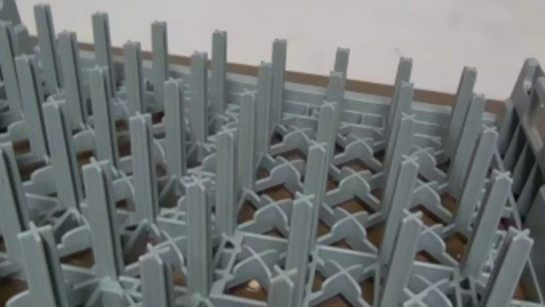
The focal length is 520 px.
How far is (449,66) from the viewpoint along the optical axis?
0.587 m

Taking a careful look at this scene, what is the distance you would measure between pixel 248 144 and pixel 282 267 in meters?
0.090

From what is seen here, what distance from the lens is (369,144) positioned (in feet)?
1.473

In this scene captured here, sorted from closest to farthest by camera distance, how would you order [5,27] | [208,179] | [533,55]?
[208,179] < [5,27] < [533,55]

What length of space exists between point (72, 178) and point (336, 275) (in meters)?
0.182

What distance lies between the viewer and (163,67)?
46.8cm

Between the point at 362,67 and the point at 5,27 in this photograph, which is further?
the point at 362,67

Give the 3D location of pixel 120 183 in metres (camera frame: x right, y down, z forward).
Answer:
(-0.104, 0.020, 0.370)

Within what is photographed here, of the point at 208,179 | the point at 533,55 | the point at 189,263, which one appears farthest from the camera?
the point at 533,55

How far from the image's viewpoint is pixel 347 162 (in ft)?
1.437

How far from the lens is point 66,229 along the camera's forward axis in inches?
13.42

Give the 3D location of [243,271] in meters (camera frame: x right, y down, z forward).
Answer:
(-0.016, 0.070, 0.310)

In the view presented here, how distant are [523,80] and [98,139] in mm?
342

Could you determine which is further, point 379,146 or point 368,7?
point 368,7

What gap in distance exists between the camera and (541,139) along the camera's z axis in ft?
1.211

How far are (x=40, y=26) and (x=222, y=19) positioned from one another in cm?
20.6

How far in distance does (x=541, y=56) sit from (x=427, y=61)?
12.6 centimetres

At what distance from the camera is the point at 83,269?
305 mm

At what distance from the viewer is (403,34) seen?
1.903 ft

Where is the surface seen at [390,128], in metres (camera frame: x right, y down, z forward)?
(0.106, -0.022, 0.456)

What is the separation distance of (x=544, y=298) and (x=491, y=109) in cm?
31.4

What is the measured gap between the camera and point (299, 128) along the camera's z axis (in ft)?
1.480

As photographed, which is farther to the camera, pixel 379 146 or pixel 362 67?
pixel 362 67
